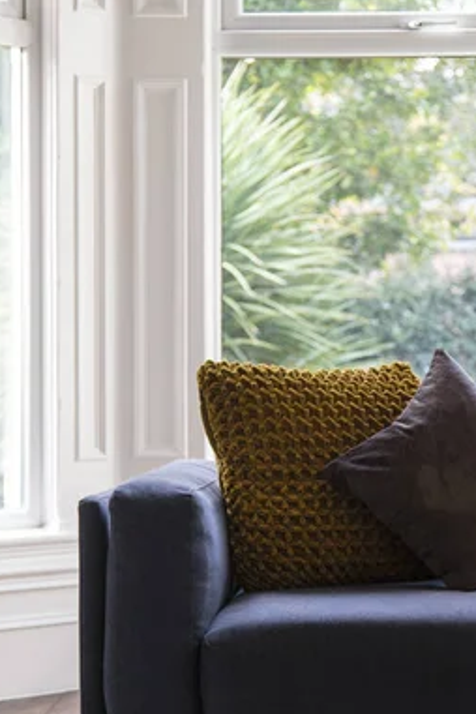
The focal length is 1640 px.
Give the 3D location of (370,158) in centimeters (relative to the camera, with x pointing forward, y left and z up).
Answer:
(502, -40, 61)

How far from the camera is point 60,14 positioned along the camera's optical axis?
15.4 feet

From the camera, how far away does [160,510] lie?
2.78 meters

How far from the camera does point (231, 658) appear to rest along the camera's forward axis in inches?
106

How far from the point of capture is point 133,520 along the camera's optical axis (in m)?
2.77

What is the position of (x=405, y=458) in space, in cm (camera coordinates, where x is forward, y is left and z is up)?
(310, -32, -19)

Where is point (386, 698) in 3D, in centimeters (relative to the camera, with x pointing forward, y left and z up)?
(268, -24, -56)

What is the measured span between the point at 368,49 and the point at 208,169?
1.97 ft

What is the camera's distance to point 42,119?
474cm

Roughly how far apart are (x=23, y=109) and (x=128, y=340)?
72cm

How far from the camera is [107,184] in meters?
4.78

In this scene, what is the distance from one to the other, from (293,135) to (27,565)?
1.53 metres

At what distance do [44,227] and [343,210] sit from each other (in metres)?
0.93

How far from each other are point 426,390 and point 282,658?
794mm

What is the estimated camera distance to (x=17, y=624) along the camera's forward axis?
4550 mm

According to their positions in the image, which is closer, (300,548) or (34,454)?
(300,548)

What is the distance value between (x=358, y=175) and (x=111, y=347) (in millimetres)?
940

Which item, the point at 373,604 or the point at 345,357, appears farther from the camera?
the point at 345,357

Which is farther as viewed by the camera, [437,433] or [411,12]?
[411,12]

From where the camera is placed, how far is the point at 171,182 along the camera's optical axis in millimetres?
4834

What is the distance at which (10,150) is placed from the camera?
4.71 meters
